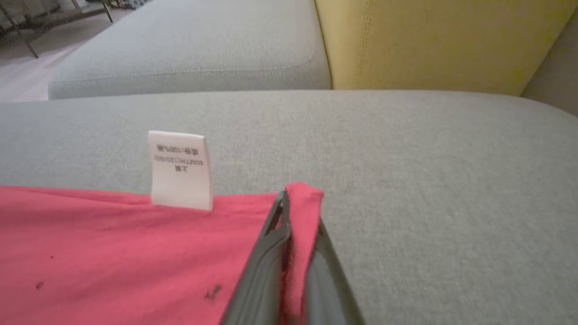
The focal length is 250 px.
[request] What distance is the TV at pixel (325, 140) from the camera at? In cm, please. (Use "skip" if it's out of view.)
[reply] skip
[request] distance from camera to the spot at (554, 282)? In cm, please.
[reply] 12.0 cm
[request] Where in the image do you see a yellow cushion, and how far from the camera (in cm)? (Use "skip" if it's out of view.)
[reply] (444, 29), 33.1 cm
